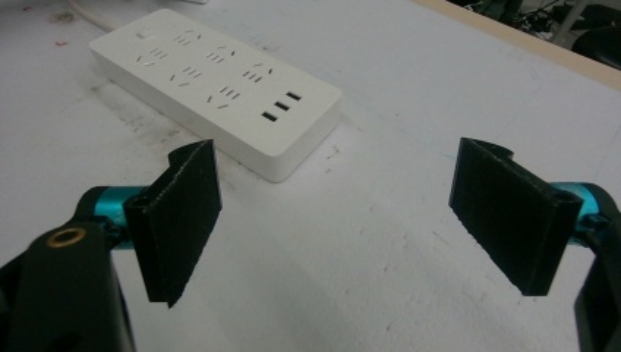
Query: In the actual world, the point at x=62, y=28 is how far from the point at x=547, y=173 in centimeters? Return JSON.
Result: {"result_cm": 48.1}
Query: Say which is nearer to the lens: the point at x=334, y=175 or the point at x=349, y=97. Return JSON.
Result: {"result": "point at x=334, y=175"}
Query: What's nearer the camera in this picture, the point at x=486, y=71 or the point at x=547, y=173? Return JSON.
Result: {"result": "point at x=547, y=173"}
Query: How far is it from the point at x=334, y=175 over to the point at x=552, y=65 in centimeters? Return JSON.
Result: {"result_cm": 27.1}
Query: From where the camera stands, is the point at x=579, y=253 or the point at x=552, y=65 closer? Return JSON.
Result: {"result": "point at x=579, y=253"}
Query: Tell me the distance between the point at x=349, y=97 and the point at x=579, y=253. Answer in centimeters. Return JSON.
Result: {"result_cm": 19.8}
